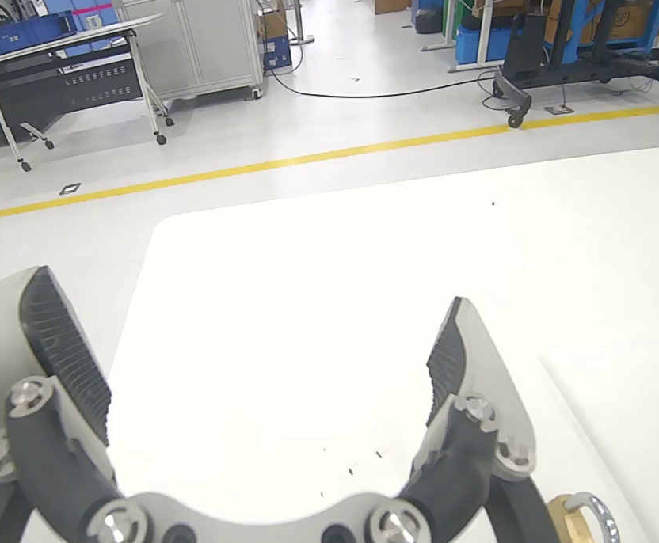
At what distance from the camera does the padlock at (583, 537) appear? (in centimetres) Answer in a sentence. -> The range from the camera to the padlock at (583, 537) is 20.1 cm.
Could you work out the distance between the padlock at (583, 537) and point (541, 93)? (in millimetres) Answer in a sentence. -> The straight-line distance between the padlock at (583, 537) and point (541, 93) is 2777 mm.
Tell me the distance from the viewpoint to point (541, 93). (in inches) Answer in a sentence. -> The z-distance from the camera to point (541, 93) is 96.1 in.
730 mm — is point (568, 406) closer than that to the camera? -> yes
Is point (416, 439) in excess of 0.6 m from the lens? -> no
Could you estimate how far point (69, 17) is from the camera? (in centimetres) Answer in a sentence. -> In this image, the depth of point (69, 17) is roughly 207.0 cm.
